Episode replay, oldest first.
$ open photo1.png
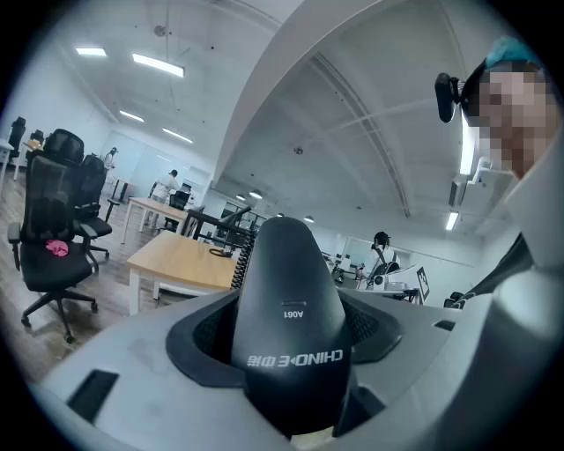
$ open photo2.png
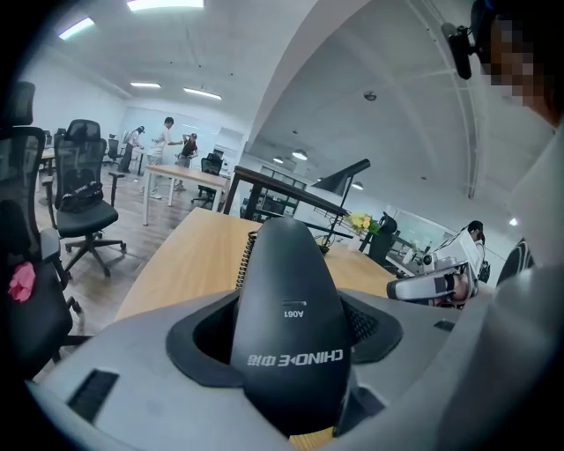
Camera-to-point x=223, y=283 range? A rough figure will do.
0.3 meters.
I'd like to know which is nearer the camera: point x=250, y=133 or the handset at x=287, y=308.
The handset at x=287, y=308.
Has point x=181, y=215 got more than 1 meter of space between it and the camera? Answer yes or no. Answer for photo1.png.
Yes.
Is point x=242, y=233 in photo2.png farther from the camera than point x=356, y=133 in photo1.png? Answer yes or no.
No.
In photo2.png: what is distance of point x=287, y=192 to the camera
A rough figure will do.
0.9 meters.
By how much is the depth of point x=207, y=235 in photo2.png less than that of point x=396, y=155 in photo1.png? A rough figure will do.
1.6 meters.
